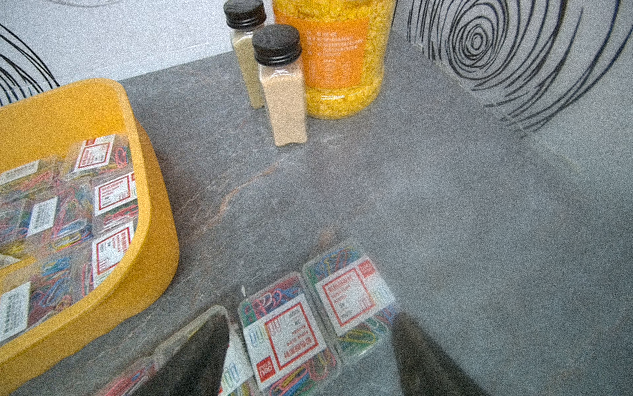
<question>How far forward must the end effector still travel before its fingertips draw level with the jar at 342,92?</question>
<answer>~214 millimetres</answer>
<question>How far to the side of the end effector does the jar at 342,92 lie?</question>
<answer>35 millimetres right</answer>
